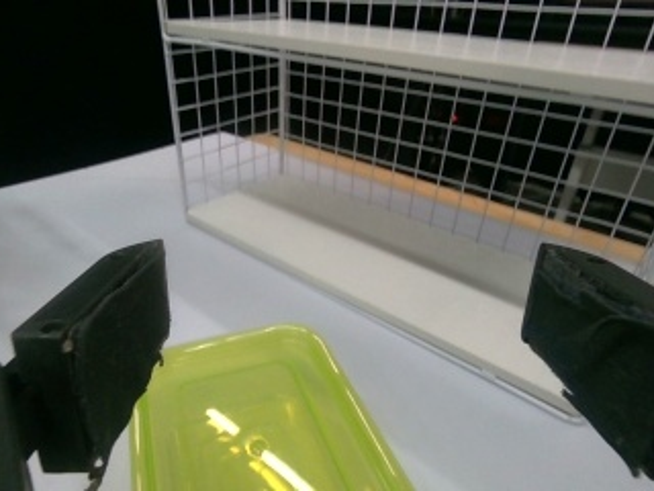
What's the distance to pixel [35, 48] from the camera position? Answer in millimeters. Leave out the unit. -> 626
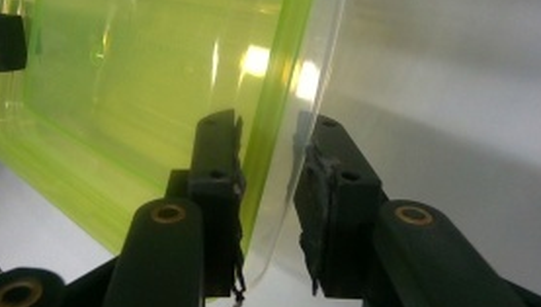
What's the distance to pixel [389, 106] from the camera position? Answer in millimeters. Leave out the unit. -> 142
